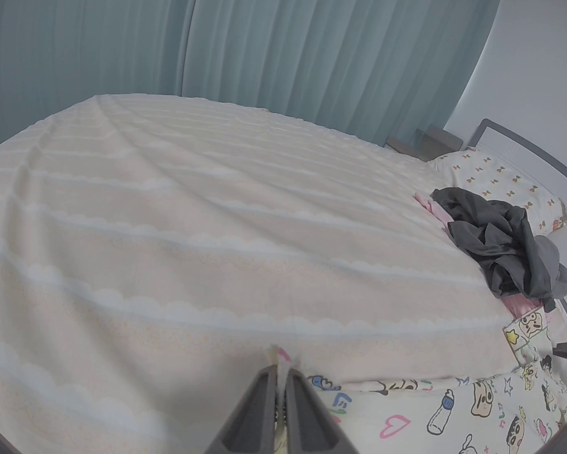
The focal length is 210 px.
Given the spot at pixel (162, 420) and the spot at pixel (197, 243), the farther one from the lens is the spot at pixel (197, 243).
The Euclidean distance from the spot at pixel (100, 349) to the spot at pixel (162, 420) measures 0.06 metres.
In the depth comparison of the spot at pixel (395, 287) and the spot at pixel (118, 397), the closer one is the spot at pixel (118, 397).
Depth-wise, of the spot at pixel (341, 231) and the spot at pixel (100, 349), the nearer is the spot at pixel (100, 349).
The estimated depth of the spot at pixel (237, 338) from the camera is 0.13 metres.
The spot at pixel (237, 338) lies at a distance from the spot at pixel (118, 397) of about 0.08 metres.
